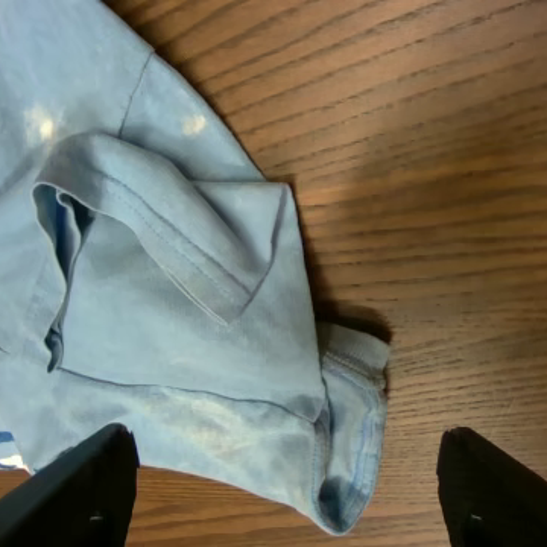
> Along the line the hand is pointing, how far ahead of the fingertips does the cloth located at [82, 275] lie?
about 11.0cm
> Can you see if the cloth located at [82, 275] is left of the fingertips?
yes
